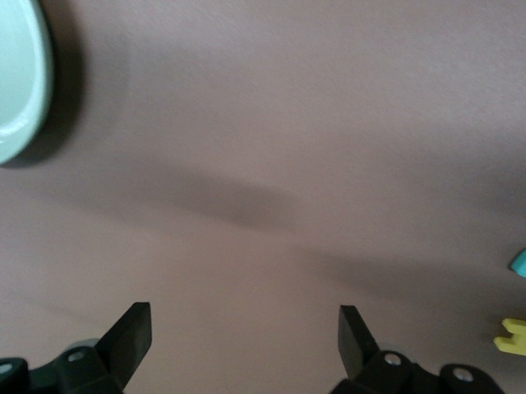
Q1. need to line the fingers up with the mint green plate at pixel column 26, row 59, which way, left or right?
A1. left

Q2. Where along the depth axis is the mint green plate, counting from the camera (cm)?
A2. 24.5 centimeters

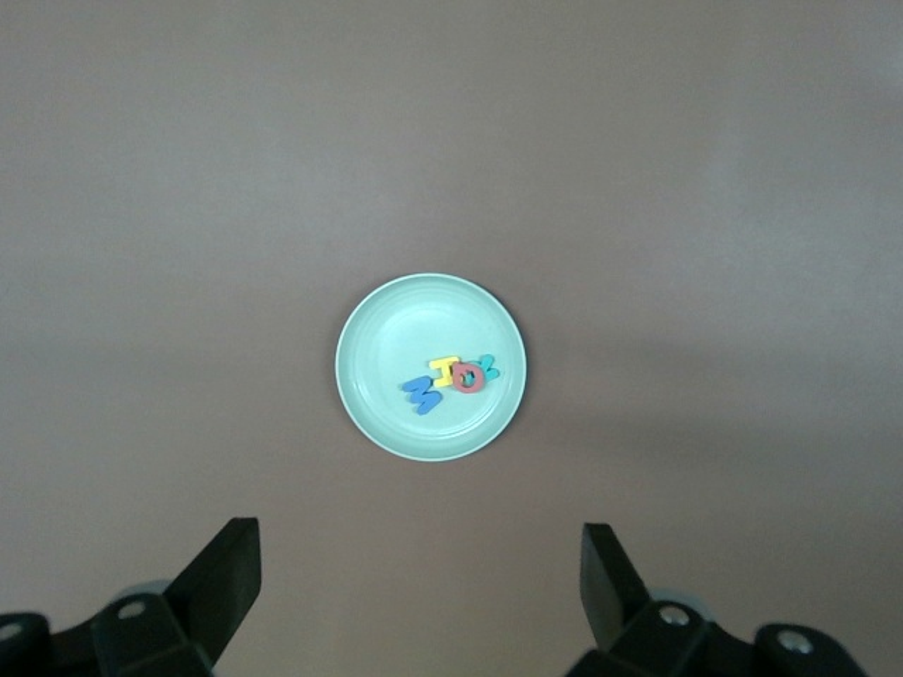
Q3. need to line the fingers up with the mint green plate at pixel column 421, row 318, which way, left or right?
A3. left

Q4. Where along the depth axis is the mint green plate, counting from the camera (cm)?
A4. 58.6 centimeters

